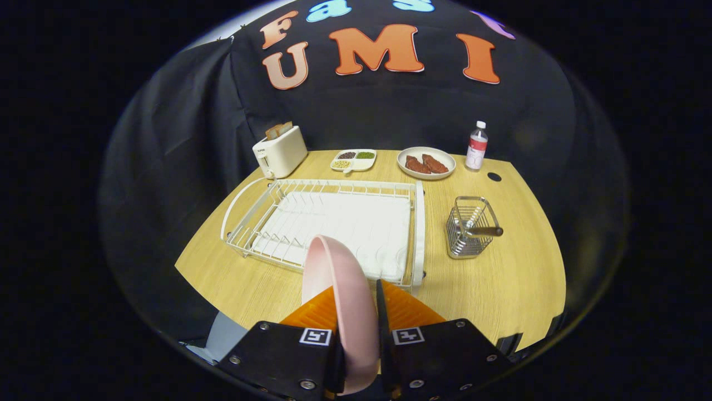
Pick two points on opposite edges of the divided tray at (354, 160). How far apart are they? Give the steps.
Actual span ~ 15.8 cm
Opposite edges: (331, 161), (374, 161)
Span in the image = 374 - 331 = 43 px
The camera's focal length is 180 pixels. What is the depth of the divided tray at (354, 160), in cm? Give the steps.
Distance = focal length * actual span / span in the image = 180 * 15.8 / 43 = 66.1 cm
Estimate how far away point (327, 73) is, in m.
0.532
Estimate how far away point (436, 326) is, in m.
0.063
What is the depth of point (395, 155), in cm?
65.7
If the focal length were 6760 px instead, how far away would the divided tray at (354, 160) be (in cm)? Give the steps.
Distance = focal length * actual span / span in the image = 6760 * 15.8 / 43 = 2483.9 cm
